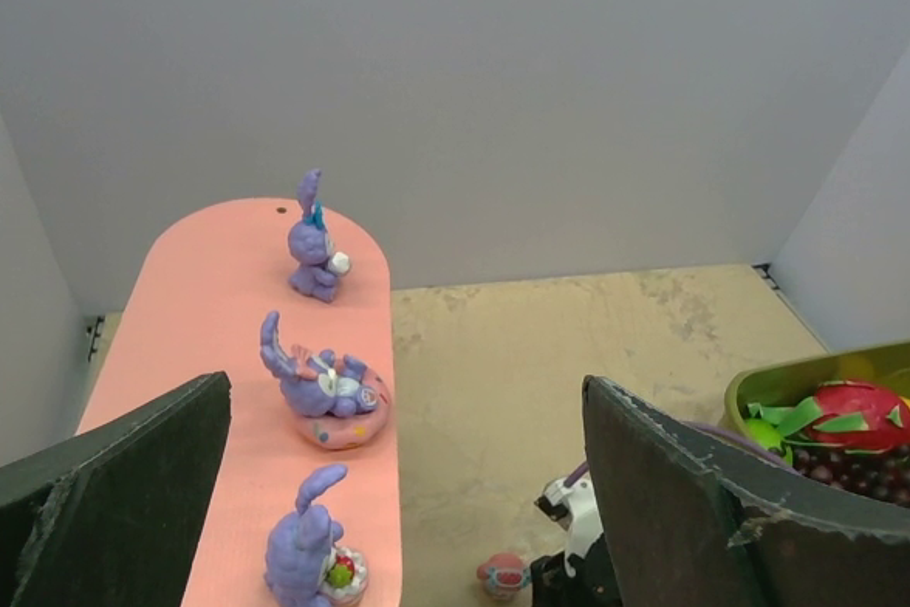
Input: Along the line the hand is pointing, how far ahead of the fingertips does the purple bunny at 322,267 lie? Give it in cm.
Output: 21.3 centimetres
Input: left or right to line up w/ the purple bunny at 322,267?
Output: left
